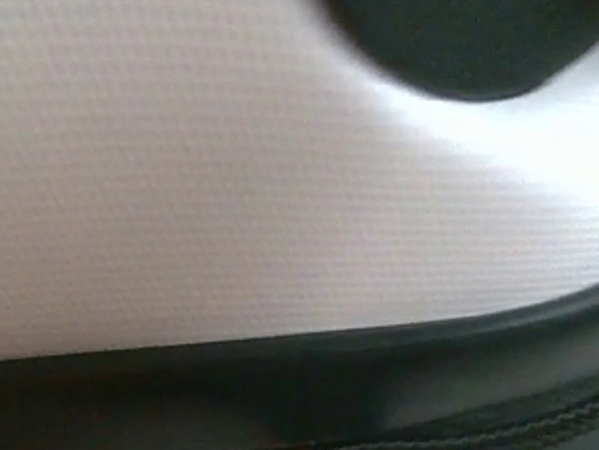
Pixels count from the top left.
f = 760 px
what depth is point x=429, y=55 at
Measure in centimeters. -> That's 6.5 cm.
What's the distance from my viewpoint to point x=528, y=205? Measure in centimeters. -> I'd say 7.2 cm.
Work out how far point x=304, y=140 is from the camera's viewpoint. Measure in centimeters. -> Somewhere near 6.6 cm.
From where this photo was taken, how far away is point x=377, y=107? Measure in centimeters. -> It's 6.5 cm away.
